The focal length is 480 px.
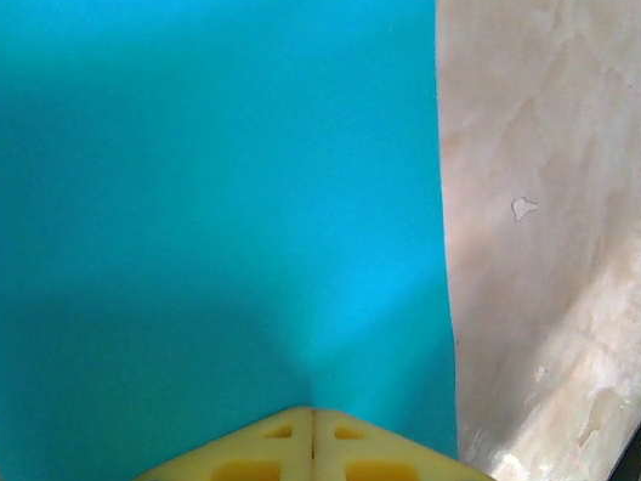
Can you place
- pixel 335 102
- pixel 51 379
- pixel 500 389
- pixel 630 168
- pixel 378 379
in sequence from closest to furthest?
pixel 51 379 → pixel 335 102 → pixel 378 379 → pixel 500 389 → pixel 630 168

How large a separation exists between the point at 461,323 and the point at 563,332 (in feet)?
0.266

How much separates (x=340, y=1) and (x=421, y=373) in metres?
0.086

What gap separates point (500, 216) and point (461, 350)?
3.9 cm

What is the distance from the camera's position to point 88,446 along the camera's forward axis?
63mm

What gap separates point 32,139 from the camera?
0.175 feet

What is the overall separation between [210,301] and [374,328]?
42mm

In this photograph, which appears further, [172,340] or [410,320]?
[410,320]

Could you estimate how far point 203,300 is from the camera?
0.072 metres

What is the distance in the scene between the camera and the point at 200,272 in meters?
0.071

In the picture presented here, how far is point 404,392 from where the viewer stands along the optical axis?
0.379 feet

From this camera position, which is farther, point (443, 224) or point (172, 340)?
point (443, 224)

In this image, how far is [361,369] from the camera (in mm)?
102

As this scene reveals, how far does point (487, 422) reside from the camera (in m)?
0.153

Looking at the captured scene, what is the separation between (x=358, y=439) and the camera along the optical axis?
0.078 metres

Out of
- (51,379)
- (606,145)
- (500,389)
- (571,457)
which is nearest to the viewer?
(51,379)

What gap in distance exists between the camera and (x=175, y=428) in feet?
0.238

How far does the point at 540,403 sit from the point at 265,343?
147 millimetres

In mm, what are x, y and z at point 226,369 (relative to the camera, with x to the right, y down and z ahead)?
(-15, 21, 78)

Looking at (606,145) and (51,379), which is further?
(606,145)

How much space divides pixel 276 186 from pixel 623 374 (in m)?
0.272

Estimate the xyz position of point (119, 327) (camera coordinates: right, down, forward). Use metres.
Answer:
(-0.027, 0.012, 0.064)

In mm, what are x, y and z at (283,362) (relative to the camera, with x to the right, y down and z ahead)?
(-7, 22, 86)
